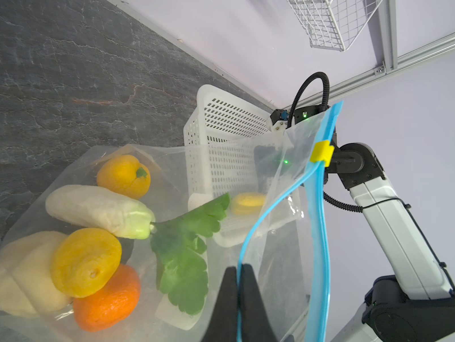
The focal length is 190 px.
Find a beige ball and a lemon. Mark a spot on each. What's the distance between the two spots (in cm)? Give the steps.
Beige ball: pixel (22, 275), depth ≈ 16.3 cm
Lemon: pixel (85, 262), depth ≈ 16.2 cm
Difference in the image plane ≈ 5.5 cm
Depth difference = 16.3 − 16.2 = 0.1 cm
Distance = √(difference in the image plane² + depth difference²) = √(5.5² + 0.1²) = 5.5 cm
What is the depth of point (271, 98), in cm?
78.5
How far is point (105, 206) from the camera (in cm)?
18.2
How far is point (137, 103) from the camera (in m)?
0.348
